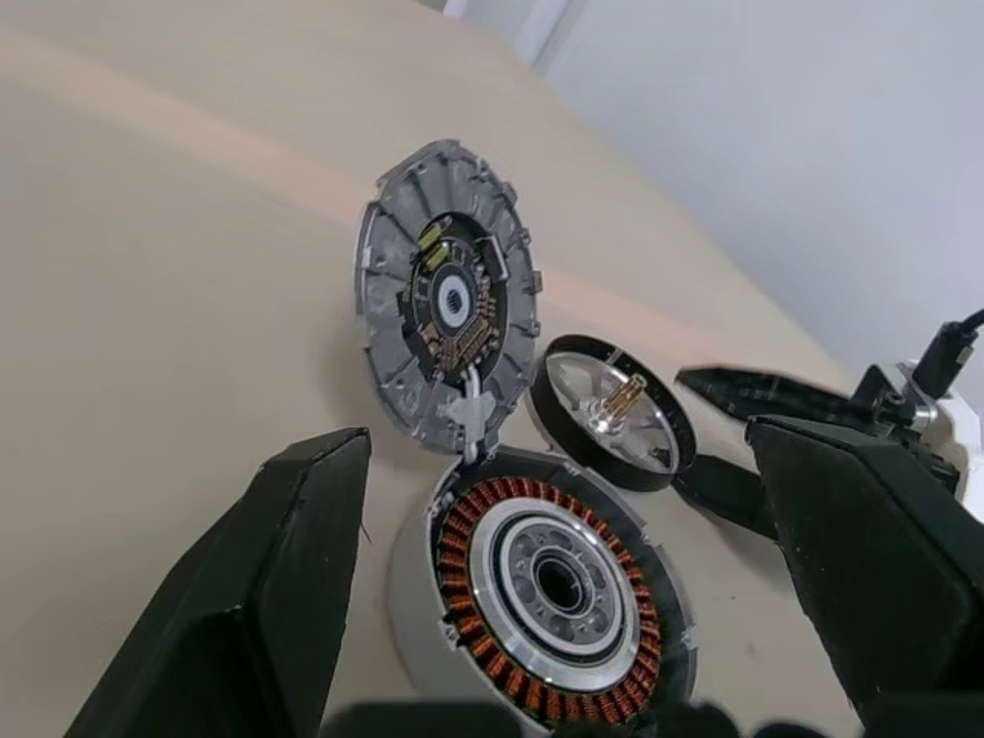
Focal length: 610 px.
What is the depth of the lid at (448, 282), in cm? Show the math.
Actual size ≈ 9.1 cm
Edges: (448, 140), (448, 452)
Size in pixels = 452 - 140 = 312 px
Distance = focal length × actual size / size in pixels = 610 × 9.1 / 312 = 17.8 cm
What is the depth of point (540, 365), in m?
0.27
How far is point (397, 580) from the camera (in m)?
0.16
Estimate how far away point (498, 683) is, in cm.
14.4
